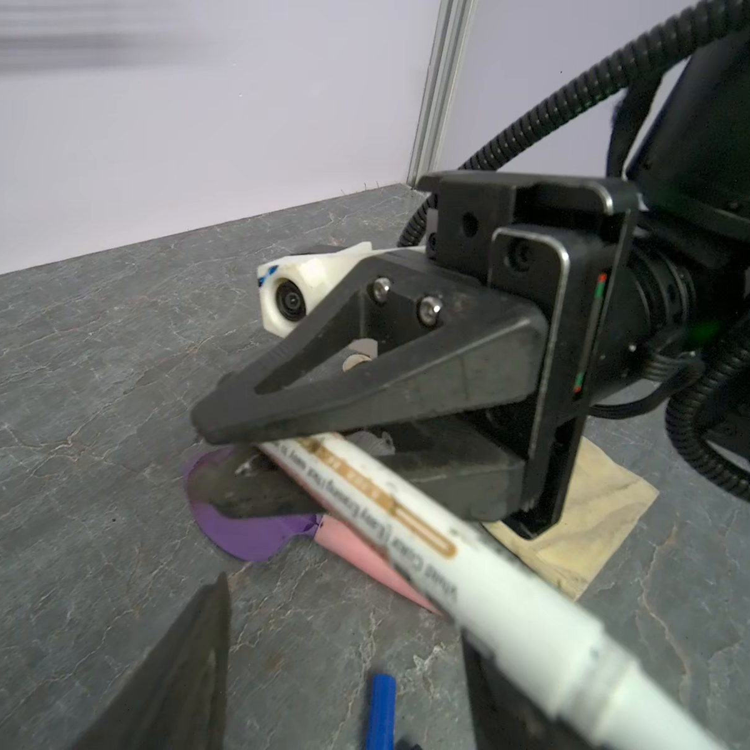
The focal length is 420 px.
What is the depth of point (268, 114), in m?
0.552
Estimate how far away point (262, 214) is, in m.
0.604
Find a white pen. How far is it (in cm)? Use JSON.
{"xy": [410, 545], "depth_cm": 7.1}
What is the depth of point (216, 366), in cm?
38.9
